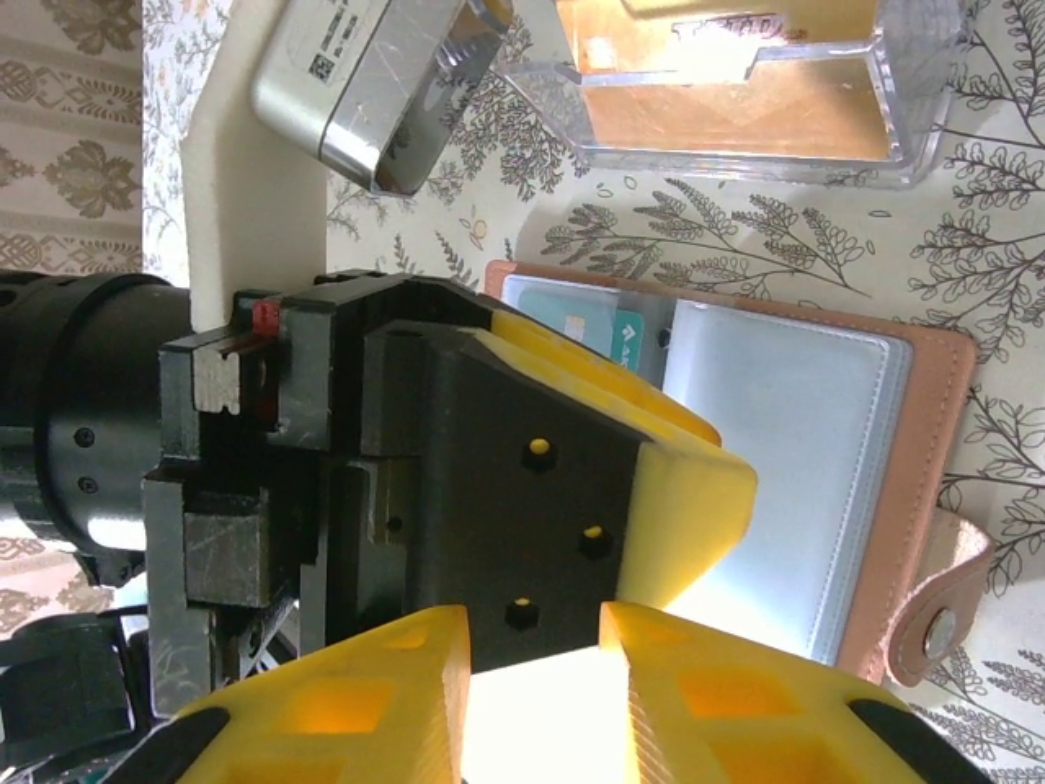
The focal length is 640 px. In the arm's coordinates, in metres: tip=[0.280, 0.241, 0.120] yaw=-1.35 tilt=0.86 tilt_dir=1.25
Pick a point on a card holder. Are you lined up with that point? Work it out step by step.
Card holder: pixel (784, 441)
Going straight down, the gripper lands at: (589, 610)
Offset right in the image ~ -0.005 m, ignoring height (the point only appears right of the landing spot because of the viewpoint)
Offset up in the image ~ 0.019 m
Image right, in the arm's axes = (cos(yaw), sin(yaw)) = (cos(-1.35), sin(-1.35)) = (0.219, -0.976)
Image up, in the arm's axes = (-sin(yaw), cos(yaw)) = (0.976, 0.219)
Move = offset right * image right + offset up * image up = -0.005 * (0.219, -0.976) + 0.019 * (0.976, 0.219) = (0.017, 0.009) m
New position = tip + move = (0.280, 0.241) + (0.017, 0.009) = (0.297, 0.250) m
Length of the move = sqrt(0.017**2 + 0.009**2) = 0.019 m
Lined up (within 0.02 m)? 0.019 < 0.02, so yes
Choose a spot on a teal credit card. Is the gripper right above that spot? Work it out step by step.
Teal credit card: pixel (608, 335)
Going straight down, the gripper lands at: (589, 610)
Offset right in the image ~ -0.060 m, ignoring height (the point only appears right of the landing spot because of the viewpoint)
Offset up in the image ~ 0.048 m
Image right, in the arm's axes = (cos(yaw), sin(yaw)) = (cos(-1.35), sin(-1.35)) = (0.219, -0.976)
Image up, in the arm's axes = (-sin(yaw), cos(yaw)) = (0.976, 0.219)
Move = offset right * image right + offset up * image up = -0.060 * (0.219, -0.976) + 0.048 * (0.976, 0.219) = (0.034, 0.069) m
New position = tip + move = (0.280, 0.241) + (0.034, 0.069) = (0.314, 0.310) m
Length of the move = sqrt(0.034**2 + 0.069**2) = 0.077 m
Lined up (within 0.02 m)? 0.077 >= 0.02, so no
